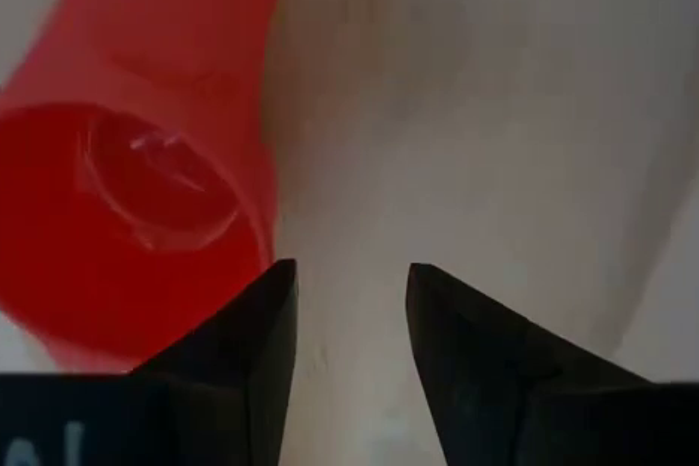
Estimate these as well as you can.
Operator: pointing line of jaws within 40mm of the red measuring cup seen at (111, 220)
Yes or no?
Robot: no
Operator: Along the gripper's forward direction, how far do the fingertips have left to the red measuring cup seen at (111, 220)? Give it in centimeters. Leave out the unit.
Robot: 3.7
